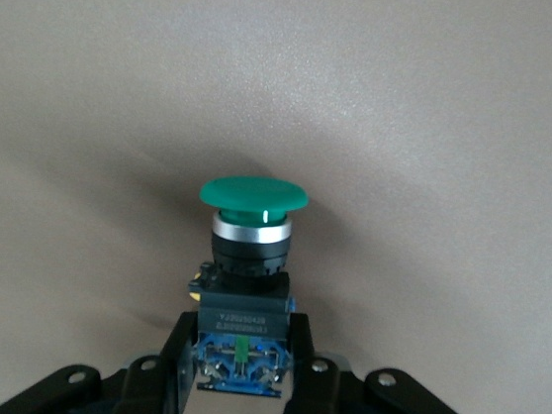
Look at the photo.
Prompt: For the log: distance between the spot at pixel (8, 32) and the spot at pixel (398, 261) (millimetres)? Answer in JSON.
Response: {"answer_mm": 182}

Prompt: Does the button near (251, 246) sit beyond the 300 millimetres mark from the camera? Answer in JSON.
Response: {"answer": false}

Prompt: Camera distance of the spot at pixel (394, 220) (millimetres)? Answer in JSON.
Response: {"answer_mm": 158}

Prompt: How far apart are the button near (251, 246) and the spot at pixel (274, 153) in real space, point to point (millimetres)? Answer in JSON.
Response: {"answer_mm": 42}

Prompt: Estimate, in the real 3D scene, the distance from the spot at pixel (394, 220) to the spot at pixel (470, 176). Give it in millimetres. Answer in JSON.
Response: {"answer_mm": 35}

Prompt: In this picture, how far from the camera is the spot at pixel (402, 172) (millimetres)? Answer in JSON.
Response: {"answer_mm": 154}

